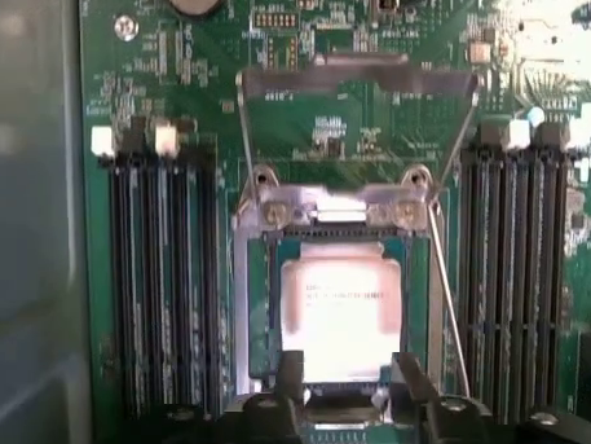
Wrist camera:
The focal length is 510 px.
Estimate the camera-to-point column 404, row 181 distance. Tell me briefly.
It's about 181 mm away.
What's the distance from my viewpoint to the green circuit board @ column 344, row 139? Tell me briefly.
Around 180 mm.
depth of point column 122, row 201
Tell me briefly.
The depth is 177 mm.
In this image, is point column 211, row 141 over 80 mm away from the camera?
yep
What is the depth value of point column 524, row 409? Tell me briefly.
It's about 186 mm away.
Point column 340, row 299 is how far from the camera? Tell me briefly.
Roughly 177 mm.
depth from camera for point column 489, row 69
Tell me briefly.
Approximately 179 mm.
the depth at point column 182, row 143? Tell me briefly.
Its depth is about 180 mm.
